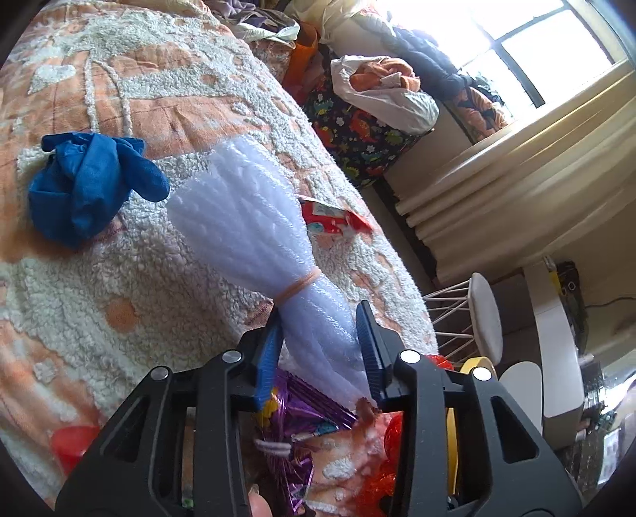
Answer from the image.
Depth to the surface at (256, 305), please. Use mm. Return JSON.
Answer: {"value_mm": 129}
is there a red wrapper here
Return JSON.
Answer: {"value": true}
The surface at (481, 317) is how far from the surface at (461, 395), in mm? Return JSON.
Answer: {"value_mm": 759}
